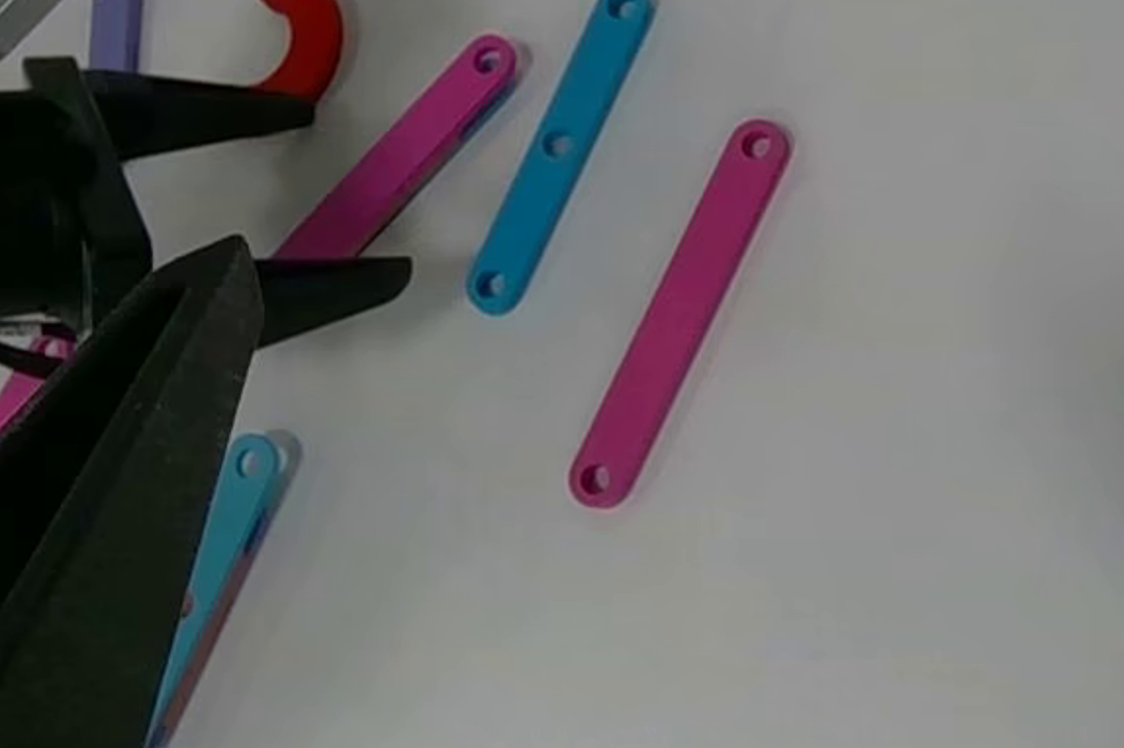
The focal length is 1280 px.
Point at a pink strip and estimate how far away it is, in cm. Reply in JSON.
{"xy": [749, 169], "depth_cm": 39.3}
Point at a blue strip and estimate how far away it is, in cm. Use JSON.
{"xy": [627, 6], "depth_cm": 42.9}
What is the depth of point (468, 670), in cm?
38.8
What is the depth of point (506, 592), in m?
0.391
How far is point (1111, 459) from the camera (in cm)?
34.3
